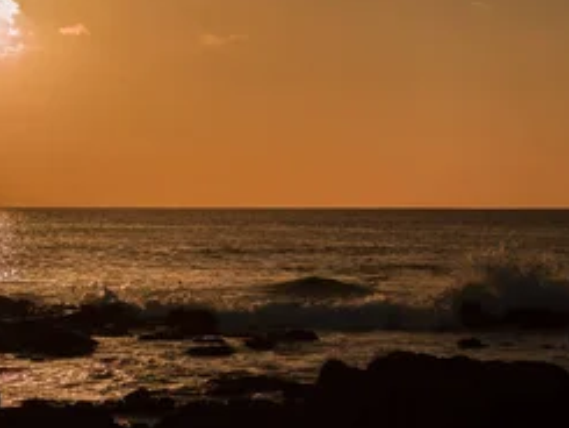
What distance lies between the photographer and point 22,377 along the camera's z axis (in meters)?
35.1

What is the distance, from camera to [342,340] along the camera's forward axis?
47.2 metres

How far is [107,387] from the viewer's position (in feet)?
109

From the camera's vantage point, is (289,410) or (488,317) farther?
(488,317)

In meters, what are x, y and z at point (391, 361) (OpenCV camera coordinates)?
(2.24, 3.12, 25.89)

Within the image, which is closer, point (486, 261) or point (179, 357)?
point (179, 357)

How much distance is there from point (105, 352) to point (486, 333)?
659 inches

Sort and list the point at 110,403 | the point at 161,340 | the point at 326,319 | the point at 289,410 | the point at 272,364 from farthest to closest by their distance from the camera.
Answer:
the point at 326,319 → the point at 161,340 → the point at 272,364 → the point at 110,403 → the point at 289,410

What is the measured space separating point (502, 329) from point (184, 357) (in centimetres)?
1666

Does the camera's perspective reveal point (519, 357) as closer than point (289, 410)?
No

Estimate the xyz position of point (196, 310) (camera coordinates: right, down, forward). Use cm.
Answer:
(-383, 419, 5179)

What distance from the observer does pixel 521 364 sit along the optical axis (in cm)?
2604

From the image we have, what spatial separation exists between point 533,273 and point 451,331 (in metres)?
9.14

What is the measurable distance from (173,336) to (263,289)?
1008 inches

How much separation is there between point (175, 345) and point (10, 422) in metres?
22.3

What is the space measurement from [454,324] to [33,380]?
24840mm

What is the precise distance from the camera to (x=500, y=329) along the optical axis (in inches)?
2031

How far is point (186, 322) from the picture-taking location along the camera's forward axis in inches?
1943

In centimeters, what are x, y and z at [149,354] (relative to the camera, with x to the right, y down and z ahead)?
(-464, 485, 4105)

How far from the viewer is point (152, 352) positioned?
41715mm

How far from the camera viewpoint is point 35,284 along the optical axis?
78809mm

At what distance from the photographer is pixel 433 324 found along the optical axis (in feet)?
179

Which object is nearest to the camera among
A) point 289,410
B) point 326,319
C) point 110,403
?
point 289,410
